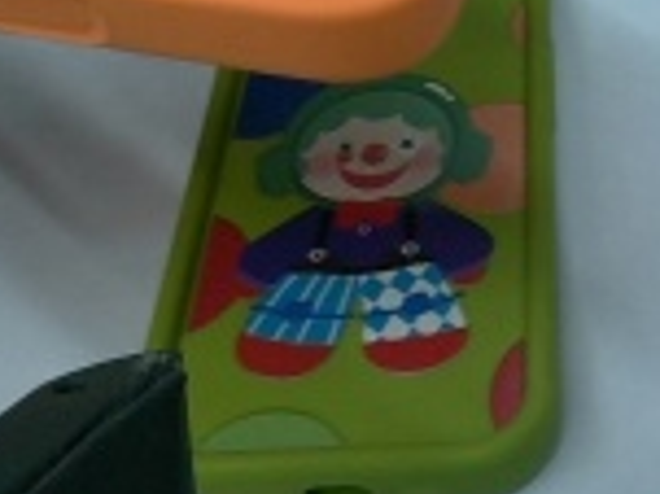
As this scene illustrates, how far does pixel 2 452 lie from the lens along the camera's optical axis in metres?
0.072

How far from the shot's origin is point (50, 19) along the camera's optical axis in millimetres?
134

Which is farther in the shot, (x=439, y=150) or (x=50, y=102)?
(x=50, y=102)

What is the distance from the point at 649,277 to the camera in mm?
178

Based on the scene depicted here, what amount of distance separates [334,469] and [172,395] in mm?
80

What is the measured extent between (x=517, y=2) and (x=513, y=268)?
0.077 m

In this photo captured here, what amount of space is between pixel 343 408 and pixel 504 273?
0.039 meters

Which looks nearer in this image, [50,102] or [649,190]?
[649,190]

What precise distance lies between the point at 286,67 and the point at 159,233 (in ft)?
0.334

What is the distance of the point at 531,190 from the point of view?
0.606 ft

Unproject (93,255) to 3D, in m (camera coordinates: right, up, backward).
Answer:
(-0.048, -0.002, -0.220)

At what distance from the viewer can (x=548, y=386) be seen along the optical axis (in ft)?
0.514

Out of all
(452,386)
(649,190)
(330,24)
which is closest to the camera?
(330,24)

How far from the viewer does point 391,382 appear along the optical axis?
0.547ft

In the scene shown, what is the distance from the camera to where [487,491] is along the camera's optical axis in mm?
157

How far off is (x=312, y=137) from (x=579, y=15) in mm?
75

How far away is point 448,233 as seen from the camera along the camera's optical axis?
0.184 meters

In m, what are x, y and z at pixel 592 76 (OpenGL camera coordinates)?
(0.061, 0.040, -0.216)

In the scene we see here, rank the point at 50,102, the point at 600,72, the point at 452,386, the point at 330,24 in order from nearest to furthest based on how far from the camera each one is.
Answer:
the point at 330,24
the point at 452,386
the point at 600,72
the point at 50,102

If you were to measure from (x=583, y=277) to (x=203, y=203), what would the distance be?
7.9 centimetres

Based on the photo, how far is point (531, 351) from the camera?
161 mm

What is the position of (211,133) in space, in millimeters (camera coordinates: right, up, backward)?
(-24, 24, -217)

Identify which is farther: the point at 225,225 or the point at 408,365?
the point at 225,225
